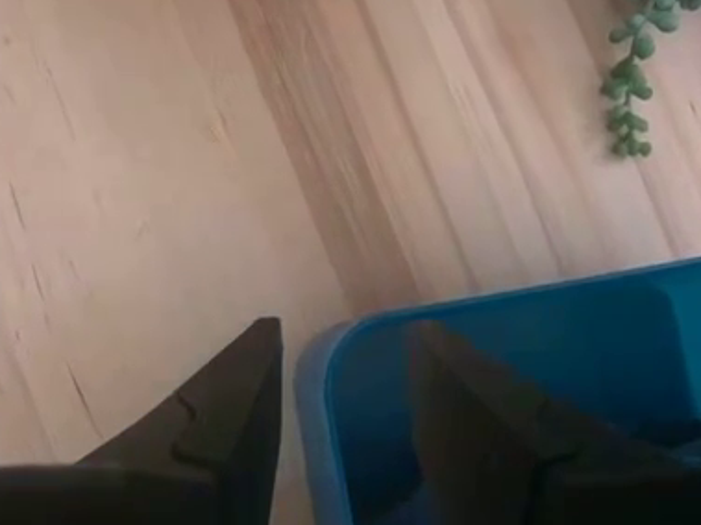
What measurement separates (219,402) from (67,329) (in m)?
0.144

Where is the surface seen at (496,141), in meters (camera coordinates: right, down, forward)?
(0.059, -0.050, 0.249)

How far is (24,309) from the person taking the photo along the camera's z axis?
7.40 inches

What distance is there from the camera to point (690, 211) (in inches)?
10.93

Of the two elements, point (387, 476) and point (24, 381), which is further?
point (387, 476)

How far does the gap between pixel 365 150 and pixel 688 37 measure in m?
0.171

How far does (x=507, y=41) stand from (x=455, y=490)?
21.6 cm

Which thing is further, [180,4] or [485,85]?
[485,85]

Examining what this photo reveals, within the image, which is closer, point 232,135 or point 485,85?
point 232,135

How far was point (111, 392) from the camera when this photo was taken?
0.195m

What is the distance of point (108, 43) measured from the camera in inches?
8.00

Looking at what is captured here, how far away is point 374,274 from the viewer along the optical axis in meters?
0.228

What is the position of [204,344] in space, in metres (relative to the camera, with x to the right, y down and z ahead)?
(-0.051, 0.029, 0.205)

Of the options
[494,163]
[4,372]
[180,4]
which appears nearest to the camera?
[4,372]

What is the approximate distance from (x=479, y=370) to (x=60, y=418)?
15.6cm

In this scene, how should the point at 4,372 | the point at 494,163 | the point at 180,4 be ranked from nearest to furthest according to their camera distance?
the point at 4,372 < the point at 180,4 < the point at 494,163

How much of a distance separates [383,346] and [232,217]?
0.239ft

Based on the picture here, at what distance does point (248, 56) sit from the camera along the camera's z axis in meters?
0.219

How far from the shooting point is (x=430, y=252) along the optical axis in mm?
236

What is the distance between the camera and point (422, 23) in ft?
0.798

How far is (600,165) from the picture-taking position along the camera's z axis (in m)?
0.264

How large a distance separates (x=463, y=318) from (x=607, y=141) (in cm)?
10.5

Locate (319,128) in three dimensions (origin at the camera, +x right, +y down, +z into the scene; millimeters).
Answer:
(-12, -51, 226)
